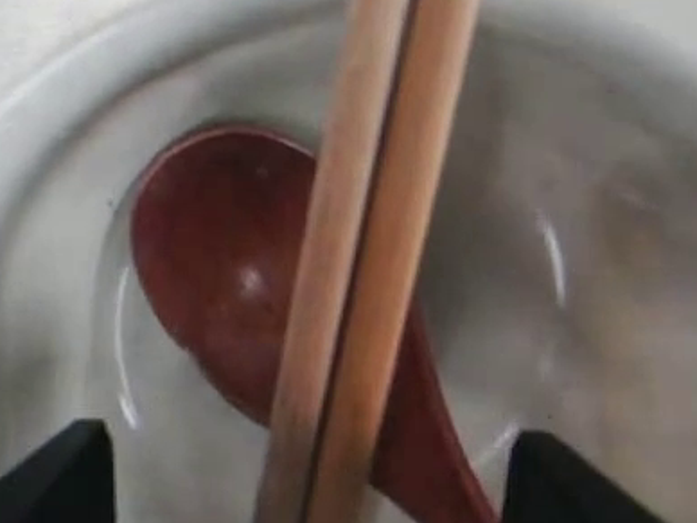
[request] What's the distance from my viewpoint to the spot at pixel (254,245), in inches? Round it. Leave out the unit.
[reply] 5
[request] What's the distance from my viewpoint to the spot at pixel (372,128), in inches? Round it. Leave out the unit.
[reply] 4
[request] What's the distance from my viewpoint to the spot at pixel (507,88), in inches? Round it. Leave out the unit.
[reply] 5
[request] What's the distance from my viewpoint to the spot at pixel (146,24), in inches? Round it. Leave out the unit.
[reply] 4
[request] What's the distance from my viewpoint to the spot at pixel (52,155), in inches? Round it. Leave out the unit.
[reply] 4
